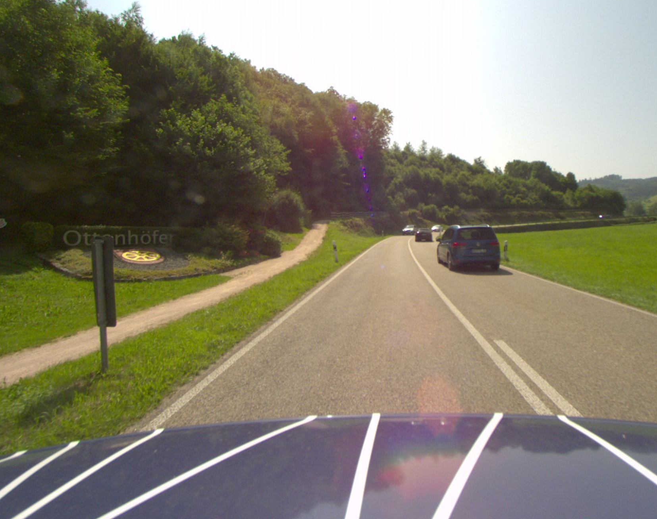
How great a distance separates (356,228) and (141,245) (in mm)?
35853

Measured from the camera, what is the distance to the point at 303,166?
4971cm

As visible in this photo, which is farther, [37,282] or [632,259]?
[632,259]

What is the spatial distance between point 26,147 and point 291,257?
11919 millimetres

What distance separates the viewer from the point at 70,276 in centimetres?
1244

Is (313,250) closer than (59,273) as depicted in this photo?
No

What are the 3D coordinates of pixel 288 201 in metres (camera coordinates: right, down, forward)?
(-3.61, -5.57, 35.04)

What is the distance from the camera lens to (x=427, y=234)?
35.9m

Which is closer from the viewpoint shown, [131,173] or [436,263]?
[436,263]

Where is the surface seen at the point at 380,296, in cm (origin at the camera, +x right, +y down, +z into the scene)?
(135, 92, 887)

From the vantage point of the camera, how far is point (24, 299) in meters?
10.4

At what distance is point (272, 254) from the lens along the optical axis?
2070 cm

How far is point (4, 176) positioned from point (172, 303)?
533 inches

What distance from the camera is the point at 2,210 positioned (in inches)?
738

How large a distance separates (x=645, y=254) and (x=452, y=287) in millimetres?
19748

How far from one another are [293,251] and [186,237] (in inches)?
318

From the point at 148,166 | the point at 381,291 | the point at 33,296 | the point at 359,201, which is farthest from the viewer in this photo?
the point at 359,201

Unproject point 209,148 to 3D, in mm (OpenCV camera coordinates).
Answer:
(-6520, -6261, 21063)

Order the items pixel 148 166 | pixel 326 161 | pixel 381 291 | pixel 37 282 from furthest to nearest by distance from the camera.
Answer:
pixel 326 161 → pixel 148 166 → pixel 37 282 → pixel 381 291

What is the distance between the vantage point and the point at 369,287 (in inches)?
413

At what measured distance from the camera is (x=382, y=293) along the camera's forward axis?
9.41m

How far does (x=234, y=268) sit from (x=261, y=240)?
4482 mm

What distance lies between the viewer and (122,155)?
21905 millimetres
